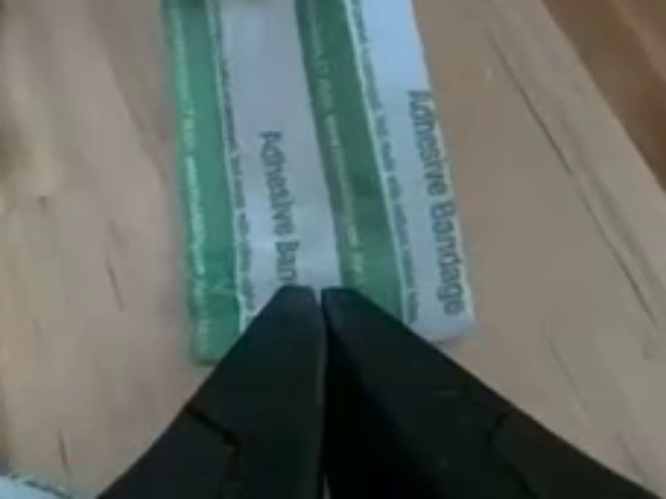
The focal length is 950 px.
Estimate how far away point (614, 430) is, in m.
0.101
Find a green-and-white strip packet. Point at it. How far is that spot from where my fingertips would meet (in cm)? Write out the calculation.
Where the fingertips would meet: pixel (323, 324), depth ≈ 10.9 cm
Green-and-white strip packet: pixel (311, 135), depth ≈ 12.6 cm
Forward = object depth − fingertip depth = 12.6 − 10.9 = 1.7 cm
Right of the fingertips ≈ 0.0 cm
Down from the fingertips ≈ -2.2 cm
Straight-line distance = √(forward² + right² + down²) = √(1.7² + 0.0² + (-2.2)²) = 2.8 cm
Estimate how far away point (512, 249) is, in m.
0.112
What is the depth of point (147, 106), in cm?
13.5
